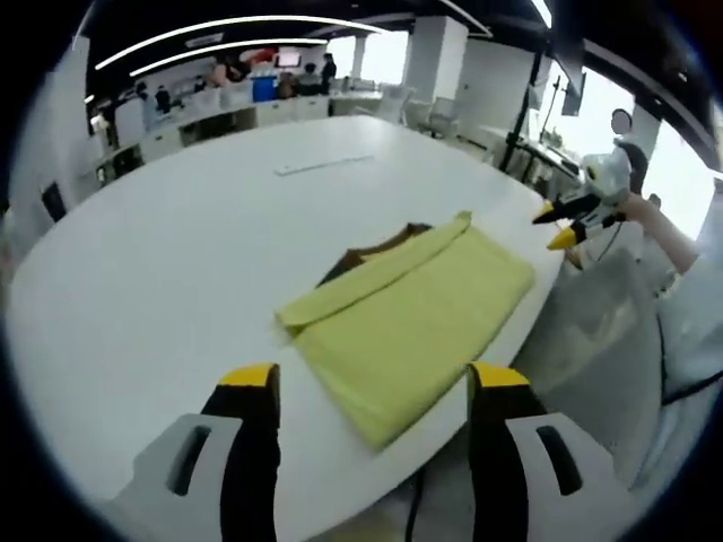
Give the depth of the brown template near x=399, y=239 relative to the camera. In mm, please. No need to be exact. 369 millimeters.
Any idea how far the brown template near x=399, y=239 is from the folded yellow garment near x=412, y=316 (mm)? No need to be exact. 143 millimeters.
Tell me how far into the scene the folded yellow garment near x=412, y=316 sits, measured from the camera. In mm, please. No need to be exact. 266 millimeters.
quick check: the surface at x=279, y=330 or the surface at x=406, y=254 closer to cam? The surface at x=279, y=330.
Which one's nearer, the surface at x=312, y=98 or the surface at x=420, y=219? The surface at x=420, y=219.
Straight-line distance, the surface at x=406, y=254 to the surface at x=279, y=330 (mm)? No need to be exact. 199 millimeters.
